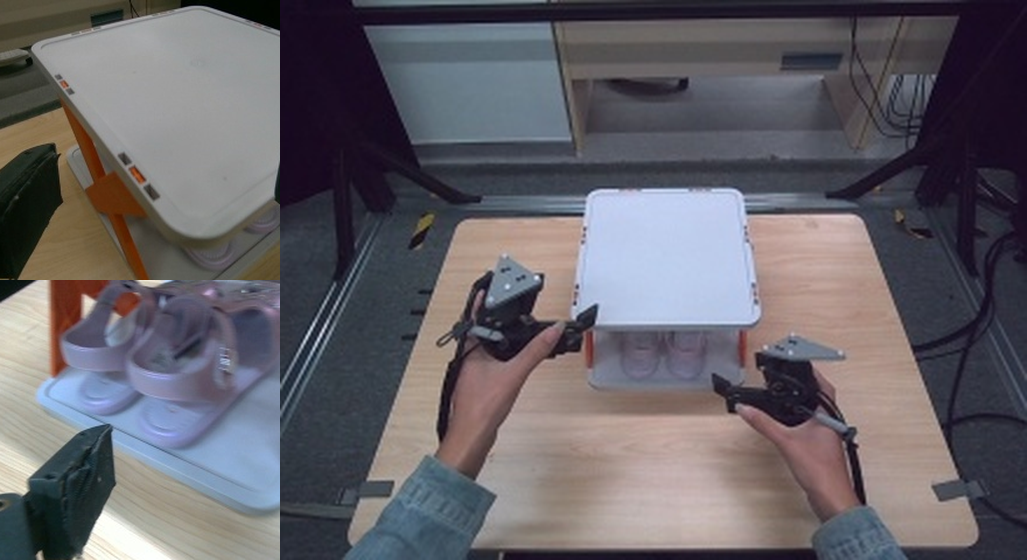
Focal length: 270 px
Could you tell me how far apart point (194, 432) and the pink sandals near (175, 354) really are?
[1] 19 cm
[2] 42 cm
[3] 9 cm
[3]
Can you see whether point (154, 528) or the pink sandals near (175, 354) is farther from the camera?
[1] point (154, 528)
[2] the pink sandals near (175, 354)
[2]
Distance between point (252, 401) and point (154, 528) please
[1] 17 cm
[2] 11 cm
[2]
